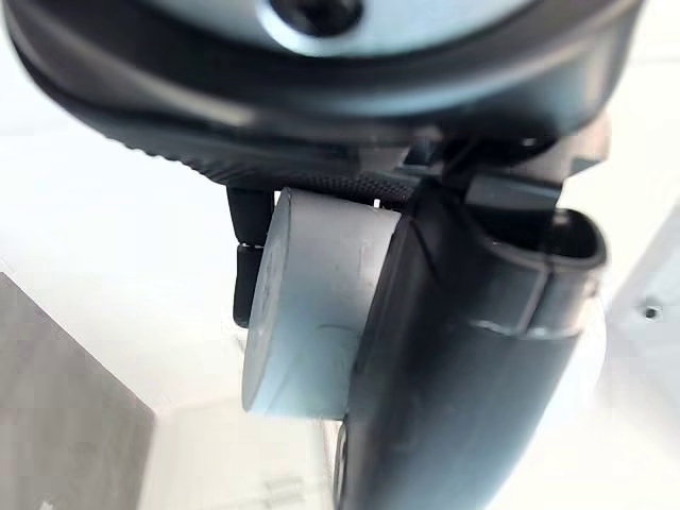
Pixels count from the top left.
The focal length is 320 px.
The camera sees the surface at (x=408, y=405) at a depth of 2.5 inches.
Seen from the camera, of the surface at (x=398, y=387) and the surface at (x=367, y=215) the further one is the surface at (x=367, y=215).
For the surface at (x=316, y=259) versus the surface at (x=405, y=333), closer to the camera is the surface at (x=405, y=333).
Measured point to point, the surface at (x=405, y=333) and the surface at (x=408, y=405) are 0.6 inches apart.
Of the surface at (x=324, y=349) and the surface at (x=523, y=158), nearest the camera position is the surface at (x=523, y=158).
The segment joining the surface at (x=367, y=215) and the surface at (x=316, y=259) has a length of 0.9 inches.
